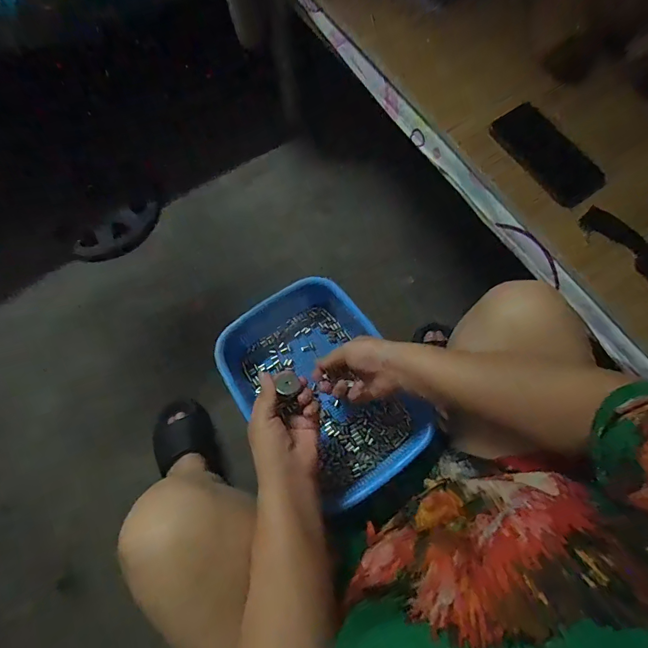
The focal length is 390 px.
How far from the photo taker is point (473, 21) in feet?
2.114

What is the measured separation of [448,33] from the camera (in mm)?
680

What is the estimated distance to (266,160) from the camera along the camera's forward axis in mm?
998

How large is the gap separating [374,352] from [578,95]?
0.533 meters

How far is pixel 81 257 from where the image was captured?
3.178 feet

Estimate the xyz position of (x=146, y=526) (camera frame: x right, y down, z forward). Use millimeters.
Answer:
(-163, 185, 360)

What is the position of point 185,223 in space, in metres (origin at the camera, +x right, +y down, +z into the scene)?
(-0.362, -0.264, 1.015)

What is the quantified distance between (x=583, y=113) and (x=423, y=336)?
0.484 m

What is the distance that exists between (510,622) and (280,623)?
200mm

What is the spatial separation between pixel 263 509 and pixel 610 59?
2.411 feet

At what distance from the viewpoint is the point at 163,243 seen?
39.79 inches

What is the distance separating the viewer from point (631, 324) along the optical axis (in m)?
0.512

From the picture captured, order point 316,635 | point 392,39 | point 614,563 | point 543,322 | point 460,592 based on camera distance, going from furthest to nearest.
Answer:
point 392,39
point 543,322
point 316,635
point 460,592
point 614,563

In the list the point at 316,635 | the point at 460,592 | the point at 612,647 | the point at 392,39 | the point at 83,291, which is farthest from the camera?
the point at 83,291

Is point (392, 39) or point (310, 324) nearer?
point (310, 324)

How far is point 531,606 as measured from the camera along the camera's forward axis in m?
0.208

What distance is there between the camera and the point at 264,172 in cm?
100.7

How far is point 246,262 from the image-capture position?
1.039 meters

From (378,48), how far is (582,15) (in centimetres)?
39.0

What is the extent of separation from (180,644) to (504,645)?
27.8 cm

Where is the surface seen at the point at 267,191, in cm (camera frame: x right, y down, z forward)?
(-14.9, -35.1, 102.0)

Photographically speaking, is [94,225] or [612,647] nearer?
[612,647]
